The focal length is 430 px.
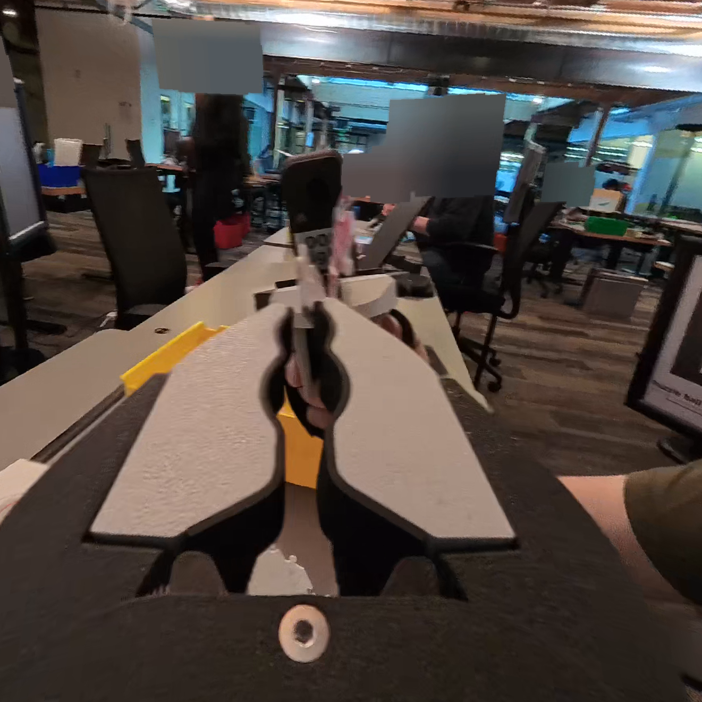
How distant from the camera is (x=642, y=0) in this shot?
4598 millimetres

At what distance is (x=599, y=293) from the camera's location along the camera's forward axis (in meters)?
4.10

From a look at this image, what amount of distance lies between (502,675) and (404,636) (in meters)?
0.01

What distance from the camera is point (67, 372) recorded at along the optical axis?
65.9 centimetres

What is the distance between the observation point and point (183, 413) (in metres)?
0.08

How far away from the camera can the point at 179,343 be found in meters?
0.60

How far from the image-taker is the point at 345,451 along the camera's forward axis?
79mm

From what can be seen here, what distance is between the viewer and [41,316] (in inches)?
96.90

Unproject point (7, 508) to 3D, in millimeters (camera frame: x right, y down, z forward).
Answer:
(-349, 158, 405)

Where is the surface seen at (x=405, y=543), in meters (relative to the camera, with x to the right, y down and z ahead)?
(0.008, 0.029, 0.067)

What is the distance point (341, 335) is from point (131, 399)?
0.05 m

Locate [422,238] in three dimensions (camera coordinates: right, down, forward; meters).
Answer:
(0.361, -0.608, 2.317)

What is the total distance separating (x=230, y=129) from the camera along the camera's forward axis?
2.44m

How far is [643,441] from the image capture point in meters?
2.19
